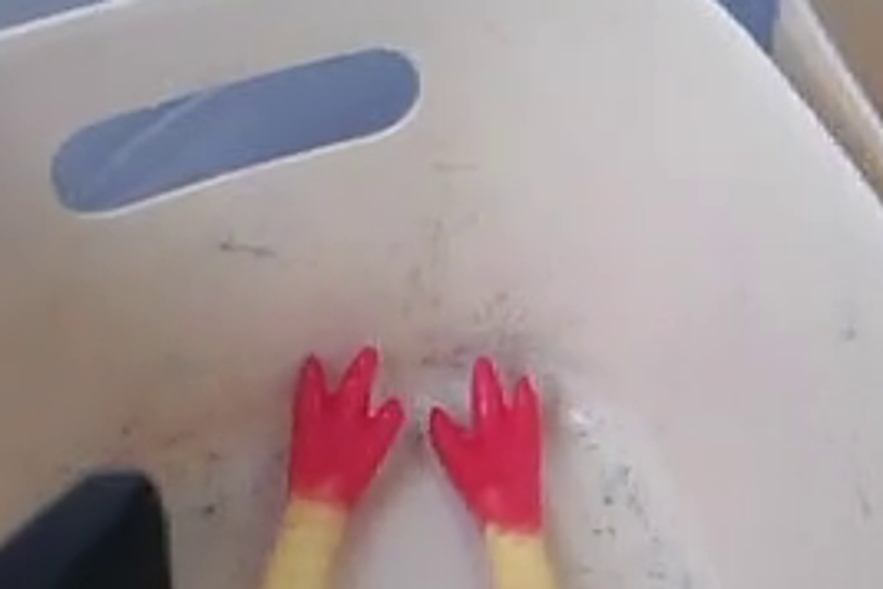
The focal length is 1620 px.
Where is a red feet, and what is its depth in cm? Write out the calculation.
Position in the image: (491, 461)
Opposite edges: (486, 359), (486, 524)
Span in the image = 524 - 359 = 165 px
Actual span ≈ 4.2 cm
Distance = focal length * actual span / span in the image = 1620 * 4.2 / 165 = 41.2 cm
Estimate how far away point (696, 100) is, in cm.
31.7
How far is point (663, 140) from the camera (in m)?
0.329
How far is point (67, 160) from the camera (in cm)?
32.5
